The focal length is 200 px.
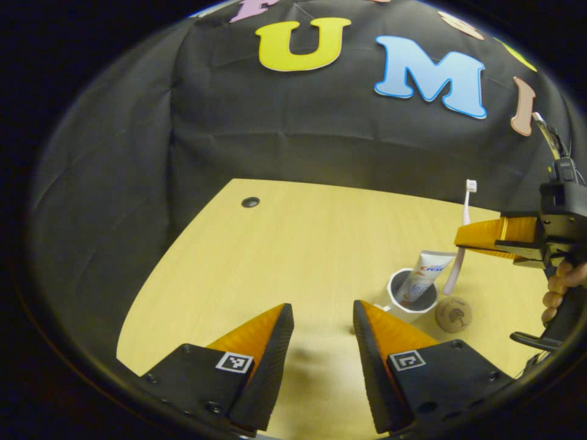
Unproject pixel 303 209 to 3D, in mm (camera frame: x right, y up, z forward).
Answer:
(30, 35, 594)

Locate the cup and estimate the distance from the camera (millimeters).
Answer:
(412,298), 246 millimeters

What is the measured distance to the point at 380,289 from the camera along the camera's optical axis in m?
0.348

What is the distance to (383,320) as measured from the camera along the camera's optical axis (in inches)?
4.04

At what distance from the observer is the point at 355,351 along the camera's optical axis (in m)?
0.245

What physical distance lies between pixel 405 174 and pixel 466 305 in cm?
54.9

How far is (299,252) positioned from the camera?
0.452 metres

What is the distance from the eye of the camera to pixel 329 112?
1.832 feet

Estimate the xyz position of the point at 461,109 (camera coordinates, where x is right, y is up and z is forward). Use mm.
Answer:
(539, 438, 366)

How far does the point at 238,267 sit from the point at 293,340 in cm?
21.3

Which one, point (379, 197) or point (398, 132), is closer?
point (398, 132)

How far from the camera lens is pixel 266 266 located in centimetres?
41.8

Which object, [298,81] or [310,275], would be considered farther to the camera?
[298,81]

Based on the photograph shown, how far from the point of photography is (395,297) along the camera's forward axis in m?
0.273

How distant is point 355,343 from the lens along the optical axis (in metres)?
0.258

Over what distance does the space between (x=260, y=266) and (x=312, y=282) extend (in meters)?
0.121

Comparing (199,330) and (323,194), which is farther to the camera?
(323,194)

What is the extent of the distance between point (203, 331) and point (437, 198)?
2.946ft
